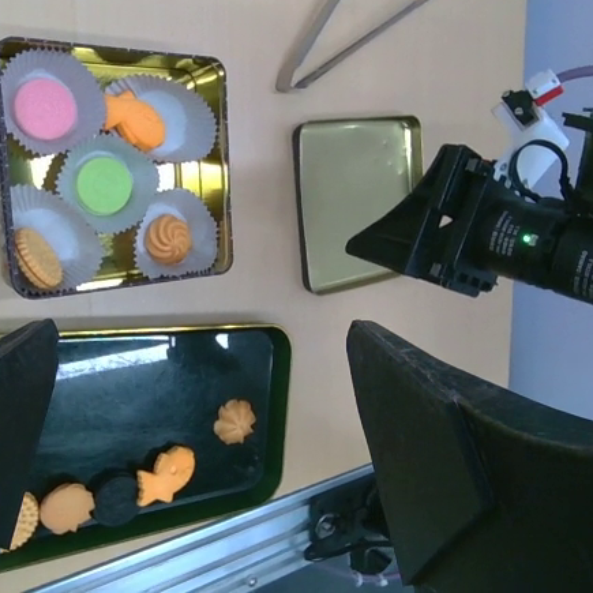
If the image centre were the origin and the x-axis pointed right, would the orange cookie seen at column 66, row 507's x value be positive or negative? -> Negative.
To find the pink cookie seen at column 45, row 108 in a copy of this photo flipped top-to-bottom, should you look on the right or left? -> Left.
